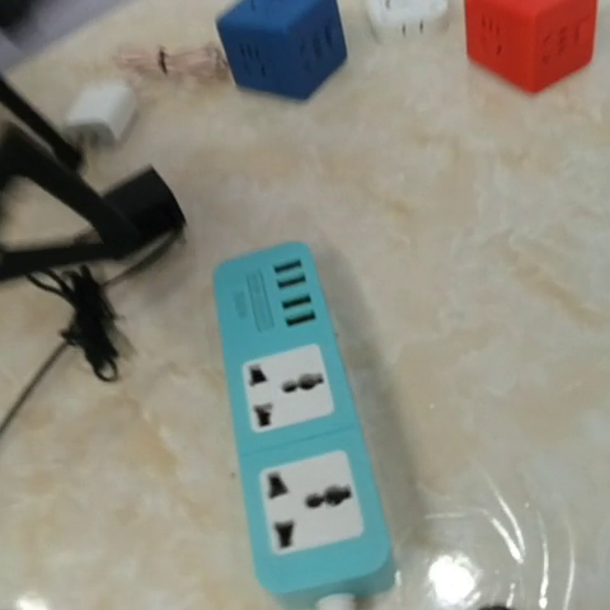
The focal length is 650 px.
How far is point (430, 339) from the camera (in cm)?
28.9
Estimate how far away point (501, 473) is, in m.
0.244
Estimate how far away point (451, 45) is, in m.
0.421
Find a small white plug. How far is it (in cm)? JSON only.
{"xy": [101, 117], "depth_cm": 42.9}
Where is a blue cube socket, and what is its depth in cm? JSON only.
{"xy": [284, 45], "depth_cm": 38.6}
